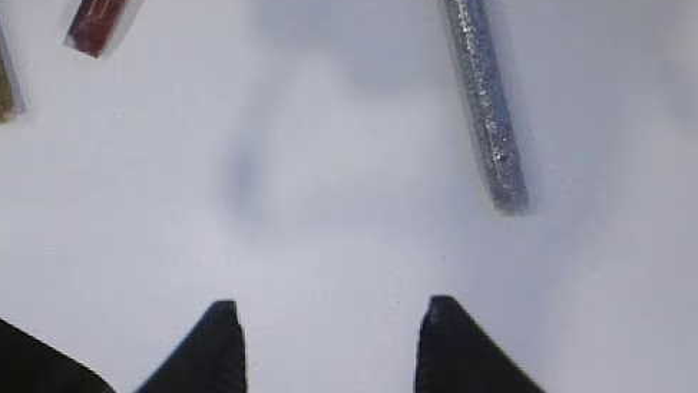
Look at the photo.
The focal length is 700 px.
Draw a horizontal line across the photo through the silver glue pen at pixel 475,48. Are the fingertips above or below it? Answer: Below
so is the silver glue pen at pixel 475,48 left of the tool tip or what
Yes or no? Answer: No
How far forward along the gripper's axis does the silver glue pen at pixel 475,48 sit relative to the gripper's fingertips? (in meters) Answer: 0.167 m
